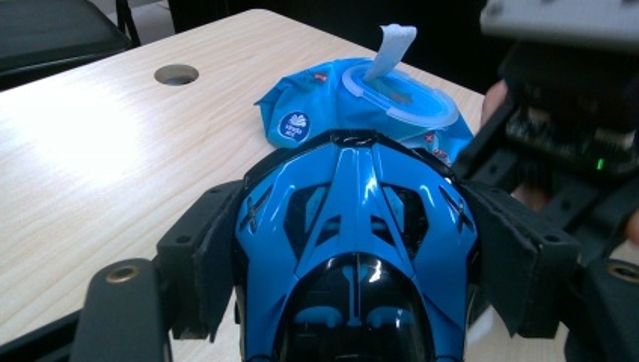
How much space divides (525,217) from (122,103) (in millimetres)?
373

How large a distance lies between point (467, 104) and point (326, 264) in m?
0.42

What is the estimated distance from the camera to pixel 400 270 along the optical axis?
7.4 centimetres

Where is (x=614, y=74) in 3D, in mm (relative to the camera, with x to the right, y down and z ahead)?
(95, -35, 105)

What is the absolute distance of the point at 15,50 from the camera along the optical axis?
76.9cm

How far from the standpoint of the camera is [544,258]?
0.06m

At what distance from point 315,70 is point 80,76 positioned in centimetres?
26.9

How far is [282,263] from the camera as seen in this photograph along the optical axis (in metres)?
0.08

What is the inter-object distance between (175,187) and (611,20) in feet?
0.90

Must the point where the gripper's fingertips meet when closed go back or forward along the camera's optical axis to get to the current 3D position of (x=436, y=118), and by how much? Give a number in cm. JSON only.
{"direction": "forward", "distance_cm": 14.2}

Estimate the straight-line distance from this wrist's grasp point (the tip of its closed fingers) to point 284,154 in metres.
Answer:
0.04

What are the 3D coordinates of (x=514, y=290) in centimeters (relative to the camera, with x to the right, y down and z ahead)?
(4.1, 2.3, 6.8)

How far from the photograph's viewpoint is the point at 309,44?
48.8cm

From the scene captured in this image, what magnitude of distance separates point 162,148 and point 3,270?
13.8cm

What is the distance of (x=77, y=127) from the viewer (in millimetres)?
302

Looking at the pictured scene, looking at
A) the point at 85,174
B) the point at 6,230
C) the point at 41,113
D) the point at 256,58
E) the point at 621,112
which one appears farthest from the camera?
the point at 256,58

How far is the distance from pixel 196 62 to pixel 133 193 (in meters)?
0.22

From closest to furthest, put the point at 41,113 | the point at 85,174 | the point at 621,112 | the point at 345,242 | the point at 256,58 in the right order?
the point at 345,242, the point at 621,112, the point at 85,174, the point at 41,113, the point at 256,58

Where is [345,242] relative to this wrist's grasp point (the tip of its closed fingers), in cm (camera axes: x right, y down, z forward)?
(-0.4, 0.6, -3.9)

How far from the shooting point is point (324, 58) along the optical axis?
1.526ft

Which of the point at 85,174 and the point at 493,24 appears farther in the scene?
the point at 85,174

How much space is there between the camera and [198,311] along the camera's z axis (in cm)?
6.8

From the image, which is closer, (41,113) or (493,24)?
(493,24)

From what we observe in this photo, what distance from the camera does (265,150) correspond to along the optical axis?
316 millimetres

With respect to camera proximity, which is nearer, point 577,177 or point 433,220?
point 433,220

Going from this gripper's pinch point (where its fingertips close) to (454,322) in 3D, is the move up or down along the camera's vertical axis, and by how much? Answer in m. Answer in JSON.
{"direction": "down", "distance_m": 0.025}

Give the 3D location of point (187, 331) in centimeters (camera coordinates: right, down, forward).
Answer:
(-2.8, 3.2, 7.0)
